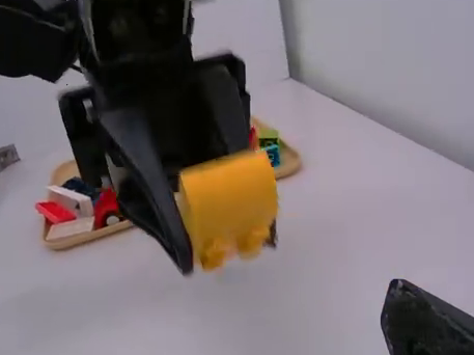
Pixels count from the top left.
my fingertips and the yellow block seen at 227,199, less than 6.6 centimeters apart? yes
